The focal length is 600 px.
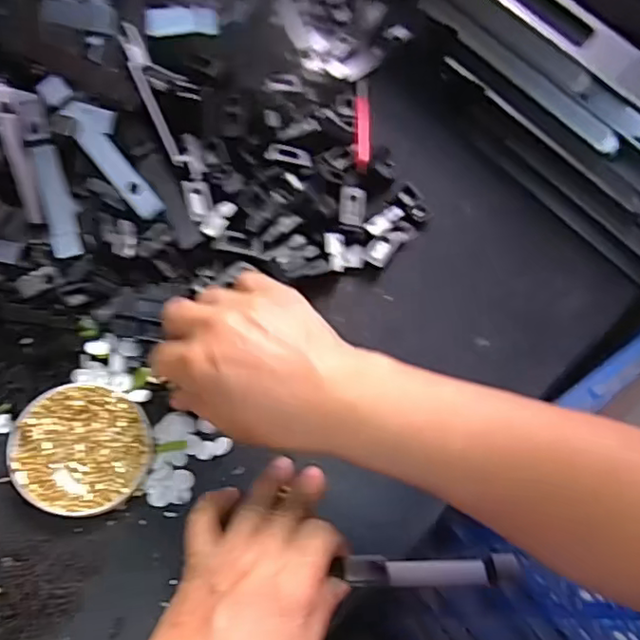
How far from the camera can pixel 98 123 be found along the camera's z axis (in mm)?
390

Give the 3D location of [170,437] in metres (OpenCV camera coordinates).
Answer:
(-0.089, 0.070, 0.343)

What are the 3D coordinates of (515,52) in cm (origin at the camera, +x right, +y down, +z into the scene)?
(13.1, -17.9, 46.0)

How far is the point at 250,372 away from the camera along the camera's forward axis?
0.272 m

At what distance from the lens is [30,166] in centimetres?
37.5

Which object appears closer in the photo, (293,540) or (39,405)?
(293,540)

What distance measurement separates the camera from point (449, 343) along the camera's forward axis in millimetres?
404

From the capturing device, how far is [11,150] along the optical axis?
368 millimetres

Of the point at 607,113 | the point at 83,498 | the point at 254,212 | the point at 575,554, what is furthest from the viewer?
the point at 607,113

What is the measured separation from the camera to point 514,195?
0.467 metres

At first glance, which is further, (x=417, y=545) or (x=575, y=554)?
(x=417, y=545)

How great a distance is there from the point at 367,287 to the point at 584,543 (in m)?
0.213

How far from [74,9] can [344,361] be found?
301 millimetres

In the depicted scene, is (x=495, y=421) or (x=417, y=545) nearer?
(x=495, y=421)

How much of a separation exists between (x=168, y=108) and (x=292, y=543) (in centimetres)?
28.3

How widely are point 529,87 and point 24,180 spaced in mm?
341

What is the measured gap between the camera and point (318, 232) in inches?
16.21

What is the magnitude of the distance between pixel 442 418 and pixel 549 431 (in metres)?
0.043

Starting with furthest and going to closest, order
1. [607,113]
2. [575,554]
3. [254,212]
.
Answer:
1. [607,113]
2. [254,212]
3. [575,554]

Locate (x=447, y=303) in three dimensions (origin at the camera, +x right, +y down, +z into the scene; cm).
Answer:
(8.4, -0.8, 42.2)

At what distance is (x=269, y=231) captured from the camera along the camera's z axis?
395mm

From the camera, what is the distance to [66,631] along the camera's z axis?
0.286m

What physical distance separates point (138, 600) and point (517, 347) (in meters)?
0.281
